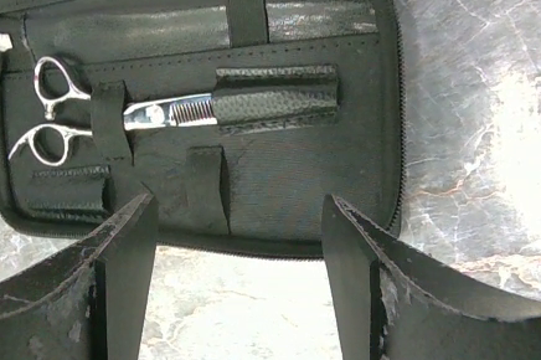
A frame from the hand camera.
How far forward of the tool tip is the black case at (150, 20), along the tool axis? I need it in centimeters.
10.7 cm along the approach axis.
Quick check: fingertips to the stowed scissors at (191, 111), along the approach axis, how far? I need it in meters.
Looks like 0.071 m.
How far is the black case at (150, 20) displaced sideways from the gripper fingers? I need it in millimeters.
41 mm left to line up with the black case at (150, 20).
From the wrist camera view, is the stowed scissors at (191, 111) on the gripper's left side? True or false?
True
